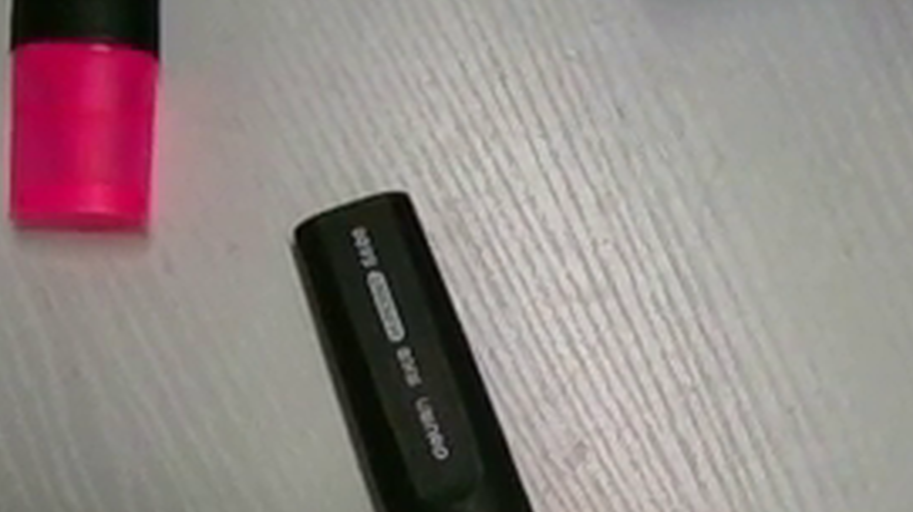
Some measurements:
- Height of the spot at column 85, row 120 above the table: 1.5 cm
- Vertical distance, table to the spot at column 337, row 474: 0.0 cm
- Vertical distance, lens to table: 26.6 cm
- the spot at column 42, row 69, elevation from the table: 1.5 cm
